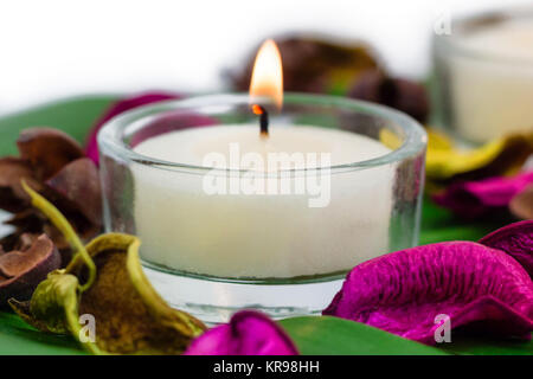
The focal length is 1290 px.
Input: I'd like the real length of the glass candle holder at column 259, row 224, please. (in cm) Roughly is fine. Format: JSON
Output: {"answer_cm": 5}
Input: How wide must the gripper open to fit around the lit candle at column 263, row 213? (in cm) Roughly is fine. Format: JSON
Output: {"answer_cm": 4}
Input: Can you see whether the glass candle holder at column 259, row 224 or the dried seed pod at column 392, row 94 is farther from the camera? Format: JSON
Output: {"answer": "dried seed pod"}
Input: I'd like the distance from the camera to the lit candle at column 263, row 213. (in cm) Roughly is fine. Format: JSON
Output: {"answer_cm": 18}
